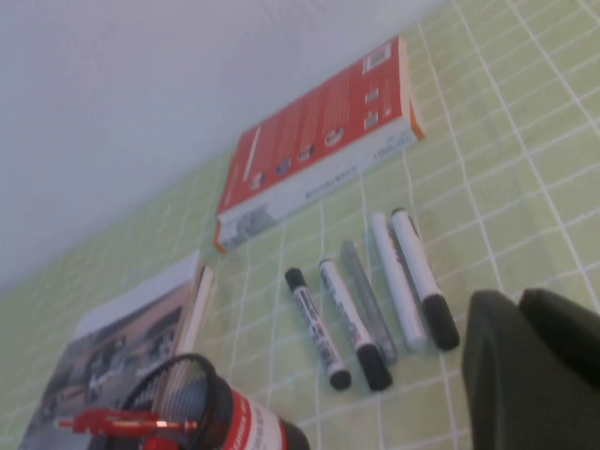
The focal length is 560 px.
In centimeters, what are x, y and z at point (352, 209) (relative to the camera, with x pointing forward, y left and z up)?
(52.9, -5.7, 2.0)

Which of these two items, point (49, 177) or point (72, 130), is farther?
point (49, 177)

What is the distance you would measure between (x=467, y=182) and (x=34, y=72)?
0.625 meters

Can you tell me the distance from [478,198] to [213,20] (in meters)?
0.448

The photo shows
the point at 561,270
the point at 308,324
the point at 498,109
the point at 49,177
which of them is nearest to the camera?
the point at 561,270

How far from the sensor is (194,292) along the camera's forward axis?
0.578 metres

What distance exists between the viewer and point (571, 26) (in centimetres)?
49.3

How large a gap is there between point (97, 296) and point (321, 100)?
1.347 ft

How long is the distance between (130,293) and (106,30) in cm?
34.7

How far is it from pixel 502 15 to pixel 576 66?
153mm

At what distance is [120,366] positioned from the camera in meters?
0.561

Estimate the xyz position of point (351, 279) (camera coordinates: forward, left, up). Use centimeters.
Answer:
(46.3, -4.8, -4.0)

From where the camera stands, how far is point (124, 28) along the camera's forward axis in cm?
73.5

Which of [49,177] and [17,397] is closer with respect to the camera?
[17,397]

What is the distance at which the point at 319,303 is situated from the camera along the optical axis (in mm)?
471

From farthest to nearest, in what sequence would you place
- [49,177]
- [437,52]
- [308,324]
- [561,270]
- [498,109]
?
[49,177], [437,52], [498,109], [308,324], [561,270]

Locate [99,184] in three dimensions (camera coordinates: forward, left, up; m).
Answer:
(0.918, 0.310, 0.076)

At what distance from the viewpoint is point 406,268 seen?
1.395 feet

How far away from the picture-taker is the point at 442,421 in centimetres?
32.9

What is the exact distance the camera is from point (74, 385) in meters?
0.597

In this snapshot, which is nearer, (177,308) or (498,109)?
(498,109)

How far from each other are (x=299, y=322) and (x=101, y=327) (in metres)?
0.289

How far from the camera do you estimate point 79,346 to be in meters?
0.655
